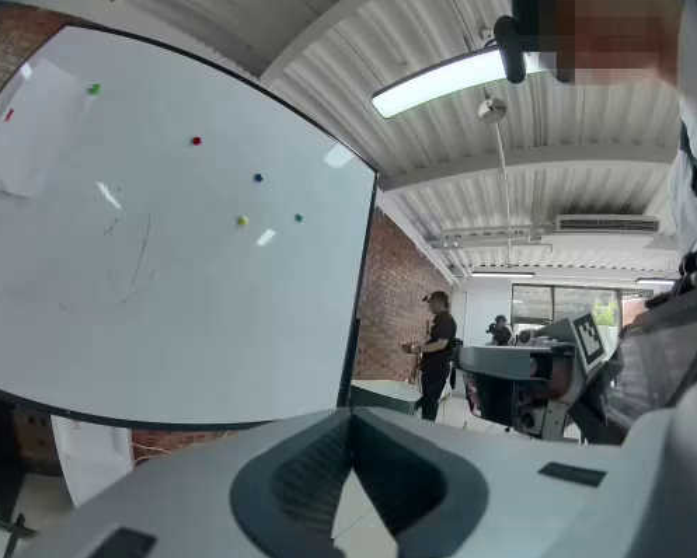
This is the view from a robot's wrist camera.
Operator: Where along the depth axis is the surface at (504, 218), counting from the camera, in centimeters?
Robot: around 278.1 cm
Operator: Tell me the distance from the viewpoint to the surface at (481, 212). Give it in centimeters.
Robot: around 281.4 cm
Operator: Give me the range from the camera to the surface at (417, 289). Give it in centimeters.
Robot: around 322.8 cm
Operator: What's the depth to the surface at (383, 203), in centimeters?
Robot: around 253.6 cm
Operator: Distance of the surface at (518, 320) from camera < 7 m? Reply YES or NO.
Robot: YES
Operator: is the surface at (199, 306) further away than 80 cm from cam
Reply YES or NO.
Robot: NO
